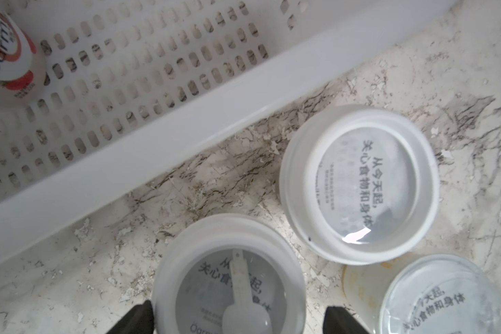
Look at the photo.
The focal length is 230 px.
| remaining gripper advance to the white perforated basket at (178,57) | 12.4 centimeters. |
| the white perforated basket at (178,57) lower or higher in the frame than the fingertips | Higher. |
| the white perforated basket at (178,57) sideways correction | Left: 4.2 centimeters. |
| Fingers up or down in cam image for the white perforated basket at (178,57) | Up. |
